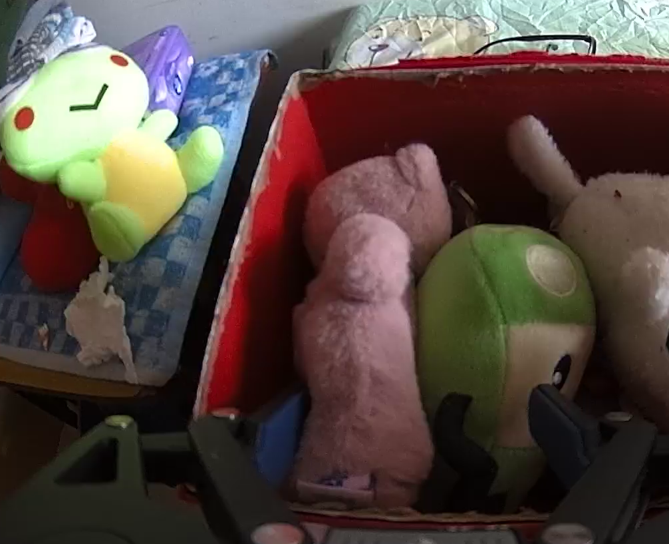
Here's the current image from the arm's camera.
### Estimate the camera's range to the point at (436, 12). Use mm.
494

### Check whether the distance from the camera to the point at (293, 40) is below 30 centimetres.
no

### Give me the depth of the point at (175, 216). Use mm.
400

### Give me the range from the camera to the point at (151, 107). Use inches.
17.4

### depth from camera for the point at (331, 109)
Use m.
0.234

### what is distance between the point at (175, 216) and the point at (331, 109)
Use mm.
214

